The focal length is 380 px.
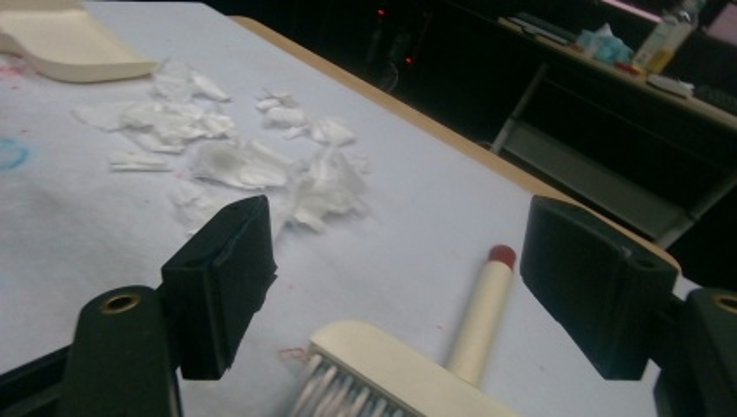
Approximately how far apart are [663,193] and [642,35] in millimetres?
593

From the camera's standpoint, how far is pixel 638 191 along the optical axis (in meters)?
1.486

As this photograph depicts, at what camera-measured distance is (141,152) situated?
0.298 m

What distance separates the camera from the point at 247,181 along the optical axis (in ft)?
1.016

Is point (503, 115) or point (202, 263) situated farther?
point (503, 115)

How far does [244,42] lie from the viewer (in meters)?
0.546

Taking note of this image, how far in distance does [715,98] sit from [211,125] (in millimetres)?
1390

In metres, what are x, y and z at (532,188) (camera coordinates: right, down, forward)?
(0.216, -0.026, 0.493)

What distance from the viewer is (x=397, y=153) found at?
427 millimetres

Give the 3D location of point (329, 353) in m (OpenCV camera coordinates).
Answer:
(-0.019, 0.073, 0.190)

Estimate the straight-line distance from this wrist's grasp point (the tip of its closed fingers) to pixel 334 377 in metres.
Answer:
0.112

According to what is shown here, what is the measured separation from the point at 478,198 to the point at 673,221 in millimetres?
1485

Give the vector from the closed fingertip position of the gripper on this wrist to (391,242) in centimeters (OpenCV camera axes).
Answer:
(1.1, 2.1, 19.4)

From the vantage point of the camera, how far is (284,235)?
275 millimetres

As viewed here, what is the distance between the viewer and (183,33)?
50.4cm

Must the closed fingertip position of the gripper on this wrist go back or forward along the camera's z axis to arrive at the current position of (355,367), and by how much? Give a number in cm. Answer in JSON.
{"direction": "forward", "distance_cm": 7.3}

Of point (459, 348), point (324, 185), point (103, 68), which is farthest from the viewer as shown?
point (103, 68)

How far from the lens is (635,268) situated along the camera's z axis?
6.6cm

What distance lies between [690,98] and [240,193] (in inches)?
49.62

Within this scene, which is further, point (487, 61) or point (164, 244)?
point (487, 61)

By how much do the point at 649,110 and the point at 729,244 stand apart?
27.64 inches

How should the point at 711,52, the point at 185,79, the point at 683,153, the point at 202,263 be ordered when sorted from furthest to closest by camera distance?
1. the point at 683,153
2. the point at 711,52
3. the point at 185,79
4. the point at 202,263

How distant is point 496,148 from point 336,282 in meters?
1.615

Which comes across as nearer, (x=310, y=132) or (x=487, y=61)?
(x=310, y=132)

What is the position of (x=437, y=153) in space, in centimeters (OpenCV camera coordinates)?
(8.4, -6.6, 45.7)

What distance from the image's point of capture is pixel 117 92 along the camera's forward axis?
13.83 inches

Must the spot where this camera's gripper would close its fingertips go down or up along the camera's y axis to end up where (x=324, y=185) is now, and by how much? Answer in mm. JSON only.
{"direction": "up", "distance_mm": 24}
